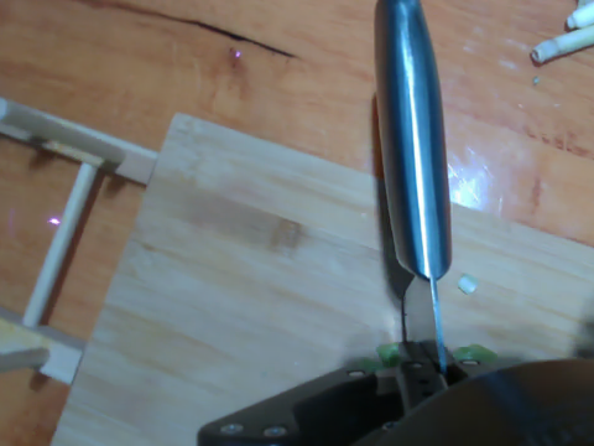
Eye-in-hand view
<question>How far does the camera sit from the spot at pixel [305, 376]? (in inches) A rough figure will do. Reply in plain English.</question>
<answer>The distance between the lens and the spot at pixel [305, 376] is 11 inches.</answer>
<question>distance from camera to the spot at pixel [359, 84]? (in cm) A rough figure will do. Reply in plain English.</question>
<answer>The camera is separated from the spot at pixel [359, 84] by 31 centimetres.</answer>
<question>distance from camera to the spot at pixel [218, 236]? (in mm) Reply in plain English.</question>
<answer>The camera sees the spot at pixel [218, 236] at a depth of 301 millimetres.</answer>
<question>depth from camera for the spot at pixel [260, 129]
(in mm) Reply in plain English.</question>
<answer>The distance from the camera to the spot at pixel [260, 129] is 321 millimetres.</answer>
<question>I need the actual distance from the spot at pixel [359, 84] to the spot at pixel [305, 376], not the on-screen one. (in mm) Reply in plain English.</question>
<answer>Going straight from the spot at pixel [359, 84] to the spot at pixel [305, 376] covers 161 millimetres.</answer>
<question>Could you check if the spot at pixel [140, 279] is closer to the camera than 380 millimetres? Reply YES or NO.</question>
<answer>YES</answer>
